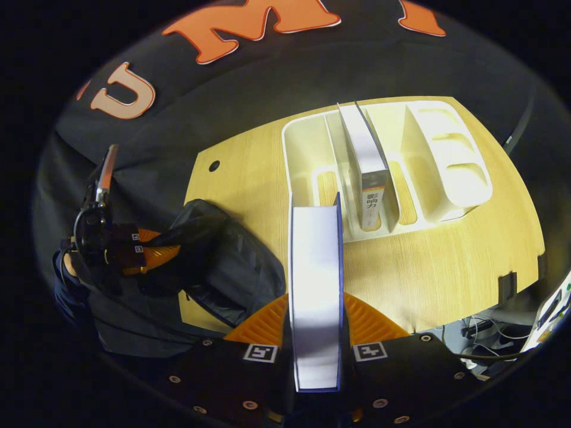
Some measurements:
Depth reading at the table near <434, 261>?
In this image, the depth of the table near <434, 261> is roughly 28.8 centimetres.
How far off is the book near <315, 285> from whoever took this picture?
The range from the camera to the book near <315, 285> is 10.9 centimetres.
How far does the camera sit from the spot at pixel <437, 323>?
The camera sees the spot at pixel <437, 323> at a depth of 23.2 centimetres.
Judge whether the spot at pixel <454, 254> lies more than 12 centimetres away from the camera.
Yes.
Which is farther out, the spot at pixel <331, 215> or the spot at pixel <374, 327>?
Of the spot at pixel <331, 215> and the spot at pixel <374, 327>, the one sitting further away is the spot at pixel <331, 215>.
